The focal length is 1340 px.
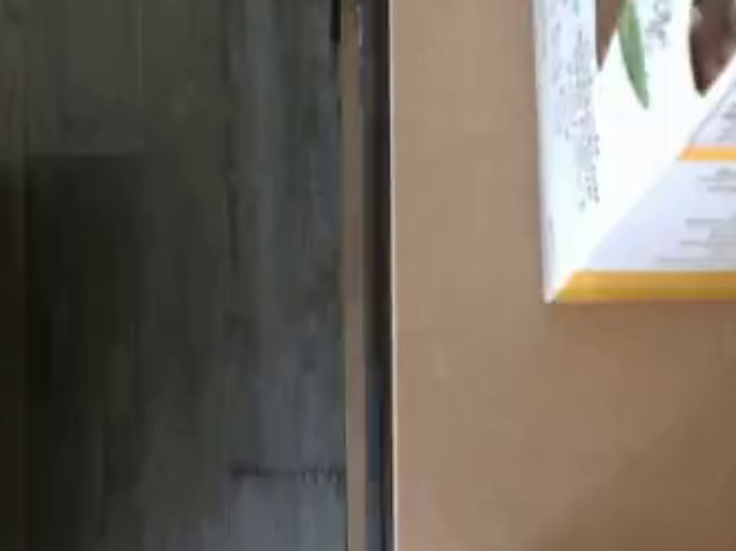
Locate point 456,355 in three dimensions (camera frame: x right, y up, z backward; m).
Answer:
(0.017, -0.015, -0.253)

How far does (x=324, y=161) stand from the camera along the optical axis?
3.358 feet

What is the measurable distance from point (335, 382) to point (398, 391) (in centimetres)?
73.6

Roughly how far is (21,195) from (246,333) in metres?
0.19

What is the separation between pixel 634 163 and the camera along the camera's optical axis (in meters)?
0.18

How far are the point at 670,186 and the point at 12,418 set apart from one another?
2.795 feet

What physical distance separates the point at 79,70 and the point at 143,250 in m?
0.15

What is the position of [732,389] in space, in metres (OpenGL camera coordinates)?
(0.069, -0.022, -0.253)

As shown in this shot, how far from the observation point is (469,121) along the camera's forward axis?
264 mm

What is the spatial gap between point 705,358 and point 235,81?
814 millimetres

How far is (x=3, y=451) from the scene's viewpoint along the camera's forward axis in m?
0.96

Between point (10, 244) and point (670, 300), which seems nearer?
point (670, 300)

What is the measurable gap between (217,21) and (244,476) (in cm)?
34.7

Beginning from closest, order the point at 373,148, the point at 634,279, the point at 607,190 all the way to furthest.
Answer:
the point at 607,190 < the point at 634,279 < the point at 373,148

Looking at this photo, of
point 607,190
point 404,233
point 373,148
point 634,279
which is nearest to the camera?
point 607,190

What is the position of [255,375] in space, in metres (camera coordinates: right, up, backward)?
(-0.083, -0.073, -0.983)

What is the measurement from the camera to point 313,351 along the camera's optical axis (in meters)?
0.99

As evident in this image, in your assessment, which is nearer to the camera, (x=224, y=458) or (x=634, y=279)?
(x=634, y=279)

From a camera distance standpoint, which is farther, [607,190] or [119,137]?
[119,137]

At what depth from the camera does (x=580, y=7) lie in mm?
207

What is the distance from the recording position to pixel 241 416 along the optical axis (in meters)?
0.98

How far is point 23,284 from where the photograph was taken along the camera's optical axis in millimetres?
992

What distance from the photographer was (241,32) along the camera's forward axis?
3.424 feet
